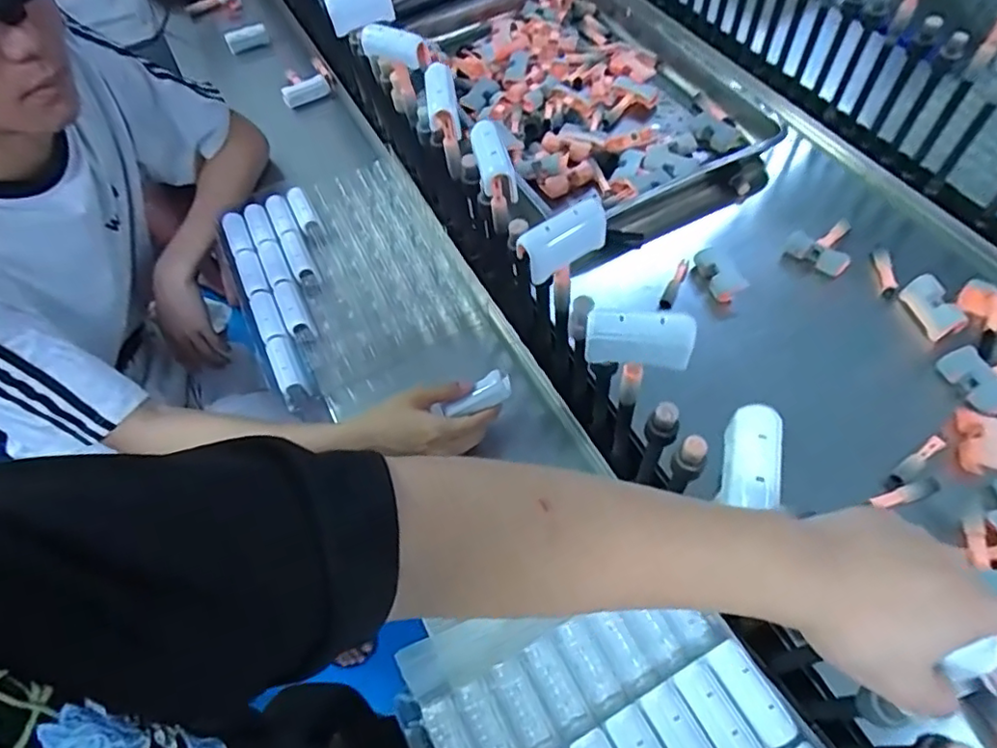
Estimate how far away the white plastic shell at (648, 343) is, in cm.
43.9
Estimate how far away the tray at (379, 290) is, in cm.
79.6
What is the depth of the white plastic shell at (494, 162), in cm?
53.9
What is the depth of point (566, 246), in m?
0.487
